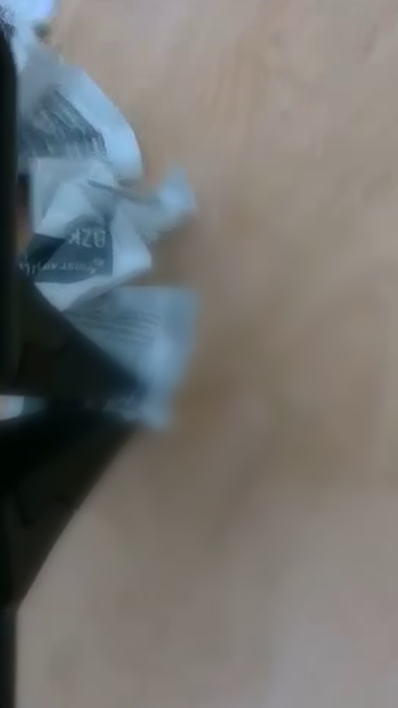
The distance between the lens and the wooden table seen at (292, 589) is 9.5 centimetres.
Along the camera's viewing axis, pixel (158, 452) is 10.4 centimetres out.
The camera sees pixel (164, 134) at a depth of 10.8 centimetres.
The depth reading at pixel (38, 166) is 11.5 centimetres.
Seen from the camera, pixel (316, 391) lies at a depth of 9.6 centimetres.
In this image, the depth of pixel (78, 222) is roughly 10.9 centimetres.
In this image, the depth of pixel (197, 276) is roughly 10.4 centimetres.
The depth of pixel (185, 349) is 10.3 centimetres.
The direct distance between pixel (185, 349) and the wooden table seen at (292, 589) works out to 5.3 centimetres.
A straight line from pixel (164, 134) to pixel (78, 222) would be 2.8 centimetres long.
